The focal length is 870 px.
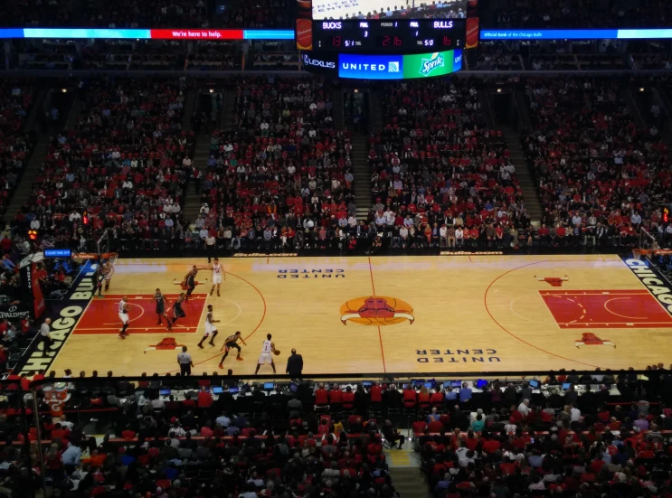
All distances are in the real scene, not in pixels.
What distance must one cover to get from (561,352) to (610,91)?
79.4 feet

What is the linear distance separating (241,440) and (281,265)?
1623 cm

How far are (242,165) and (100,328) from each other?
1361 centimetres

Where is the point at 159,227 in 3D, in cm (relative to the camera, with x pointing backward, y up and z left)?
(-3744, 94, 761)

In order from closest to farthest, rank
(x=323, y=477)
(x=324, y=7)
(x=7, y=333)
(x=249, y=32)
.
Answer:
1. (x=323, y=477)
2. (x=7, y=333)
3. (x=324, y=7)
4. (x=249, y=32)

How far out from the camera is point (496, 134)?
143ft

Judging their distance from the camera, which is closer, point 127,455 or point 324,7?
point 127,455

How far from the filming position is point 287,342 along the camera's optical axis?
27984 mm

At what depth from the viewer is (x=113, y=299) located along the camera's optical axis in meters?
31.6

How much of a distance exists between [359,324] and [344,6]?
12.3 m

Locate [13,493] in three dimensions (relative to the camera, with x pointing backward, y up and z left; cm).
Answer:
(-1623, -458, 604)

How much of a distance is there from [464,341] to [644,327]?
6.19 meters

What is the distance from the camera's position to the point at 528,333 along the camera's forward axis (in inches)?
1126

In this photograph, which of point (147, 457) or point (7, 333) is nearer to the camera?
point (147, 457)

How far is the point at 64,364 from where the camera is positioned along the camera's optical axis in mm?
26375

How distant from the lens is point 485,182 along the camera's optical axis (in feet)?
132

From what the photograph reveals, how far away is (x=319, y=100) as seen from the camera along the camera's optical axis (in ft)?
151

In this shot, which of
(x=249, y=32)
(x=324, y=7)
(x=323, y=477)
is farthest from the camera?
(x=249, y=32)

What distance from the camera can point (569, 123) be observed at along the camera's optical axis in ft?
146

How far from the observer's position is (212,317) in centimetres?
2975

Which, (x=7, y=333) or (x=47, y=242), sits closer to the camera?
(x=7, y=333)

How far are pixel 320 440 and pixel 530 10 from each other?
36021 millimetres

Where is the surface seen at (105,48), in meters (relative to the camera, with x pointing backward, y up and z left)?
(-50.22, 11.62, 13.34)
